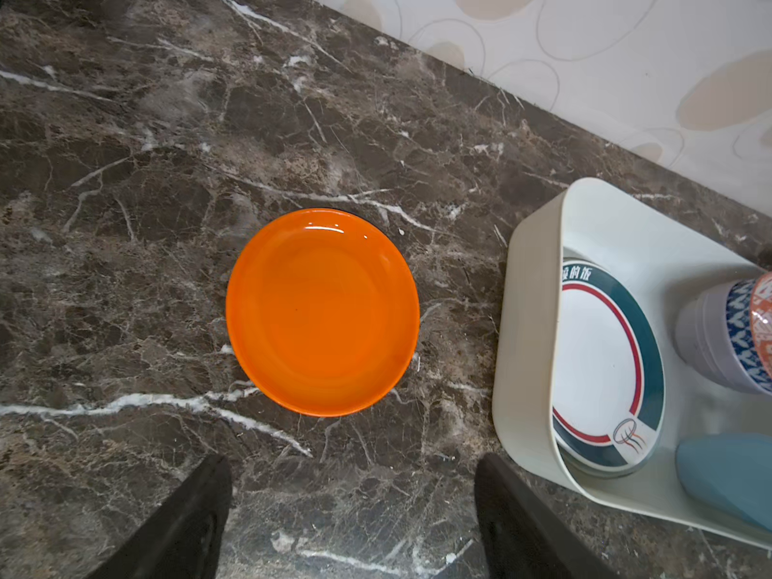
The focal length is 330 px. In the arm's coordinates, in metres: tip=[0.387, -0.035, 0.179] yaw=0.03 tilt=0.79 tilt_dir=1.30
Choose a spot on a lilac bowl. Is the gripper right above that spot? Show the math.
Lilac bowl: at (704, 341)
Going straight down, the gripper lands at: (284, 422)
Offset right in the picture ≈ 0.429 m
Offset up in the picture ≈ 0.065 m
Picture right, in the arm's axes = (cos(yaw), sin(yaw)) = (cos(0.03), sin(0.03)) = (1.000, 0.030)
Picture up, in the arm's axes = (-sin(yaw), cos(yaw)) = (-0.030, 1.000)
Move = offset right × picture right + offset up × picture up = 0.429 × (1.000, 0.030) + 0.065 × (-0.030, 1.000) = (0.427, 0.078) m
Goal = tip + move = (0.387, -0.035) + (0.427, 0.078) = (0.814, 0.043) m
Length of the move = √(0.427² + 0.078²) = 0.434 m
Lined up (within 0.02 m)? 0.434 ≥ 0.02, so no
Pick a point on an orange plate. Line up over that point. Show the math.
Orange plate: at (323, 312)
Going straight down, the gripper lands at: (284, 422)
Offset right in the picture ≈ 0.024 m
Offset up in the picture ≈ 0.078 m
Picture right, in the arm's axes = (cos(yaw), sin(yaw)) = (cos(0.03), sin(0.03)) = (1.000, 0.030)
Picture up, in the arm's axes = (-sin(yaw), cos(yaw)) = (-0.030, 1.000)
Move = offset right × picture right + offset up × picture up = 0.024 × (1.000, 0.030) + 0.078 × (-0.030, 1.000) = (0.022, 0.079) m
Goal = tip + move = (0.387, -0.035) + (0.022, 0.079) = (0.409, 0.044) m
Length of the move = √(0.022² + 0.079²) = 0.082 m
Already lined up (within 0.02 m)? 0.082 ≥ 0.02, so no
